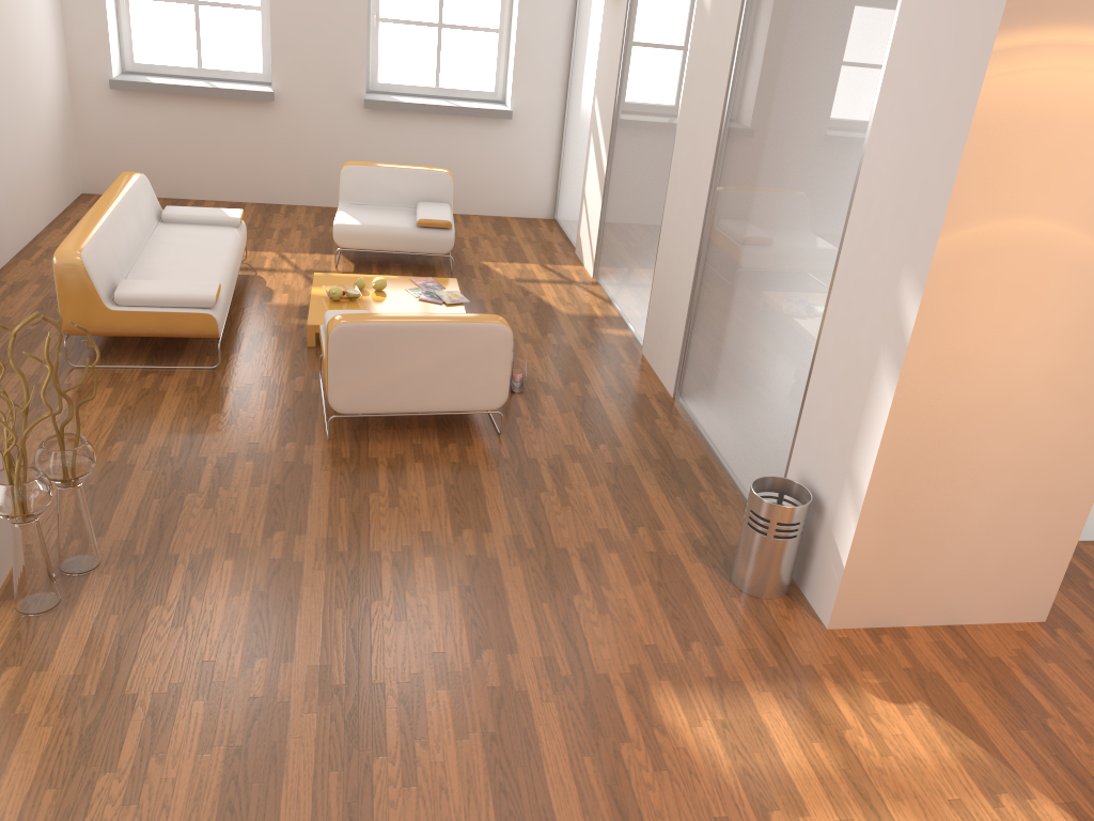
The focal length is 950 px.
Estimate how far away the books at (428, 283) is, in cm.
666.2
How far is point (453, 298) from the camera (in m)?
6.434
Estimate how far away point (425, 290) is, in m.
6.507
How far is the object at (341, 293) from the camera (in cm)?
622.8
